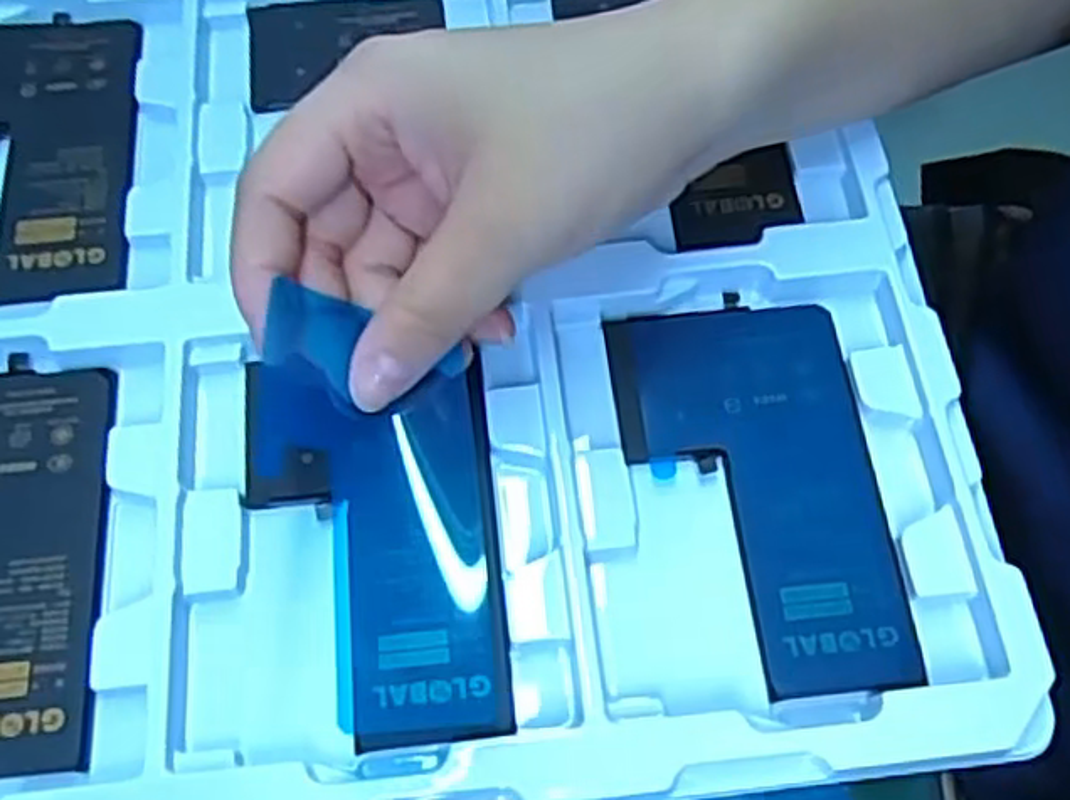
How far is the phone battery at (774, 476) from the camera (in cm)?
28.0
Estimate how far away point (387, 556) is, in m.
0.261
